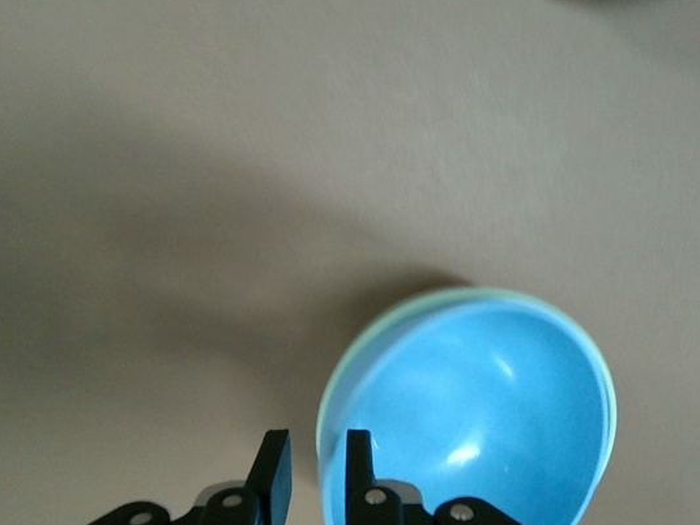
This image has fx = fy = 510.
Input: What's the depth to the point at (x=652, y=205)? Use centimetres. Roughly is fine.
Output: About 26 centimetres.
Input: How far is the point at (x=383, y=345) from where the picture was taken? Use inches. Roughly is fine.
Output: About 8 inches.
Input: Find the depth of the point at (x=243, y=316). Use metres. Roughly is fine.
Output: About 0.26 metres.
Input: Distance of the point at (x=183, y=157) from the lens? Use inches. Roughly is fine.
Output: About 10 inches.
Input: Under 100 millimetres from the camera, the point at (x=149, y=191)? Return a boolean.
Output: False
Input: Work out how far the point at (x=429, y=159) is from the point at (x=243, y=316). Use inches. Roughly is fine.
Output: About 5 inches.
